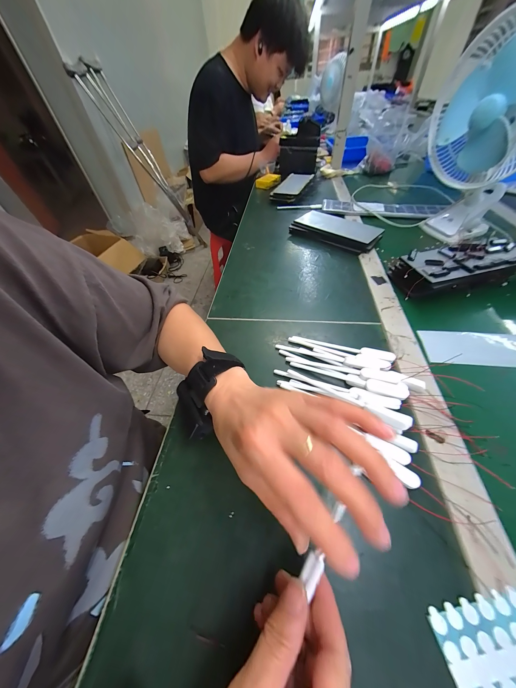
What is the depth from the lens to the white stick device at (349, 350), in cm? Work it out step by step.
Edge pixels: (288, 338), (395, 357)
Physical span across the line of sight: about 16.3 cm
Span in the image = sqrt((395 - 288)^2 + (357 - 338)^2) = 109 px
Focal length: about 220 px
Distance = focal length * physical span / span in the image = 220 * 16.3 / 109 = 32.9 cm
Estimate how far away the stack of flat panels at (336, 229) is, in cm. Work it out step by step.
Edge pixels: (295, 219), (375, 244)
Physical span across the line of sight: about 20.7 cm
Span in the image = sqrt((375 - 295)^2 + (244 - 219)^2) = 84 px
Distance = focal length * physical span / span in the image = 220 * 20.7 / 84 = 54.2 cm
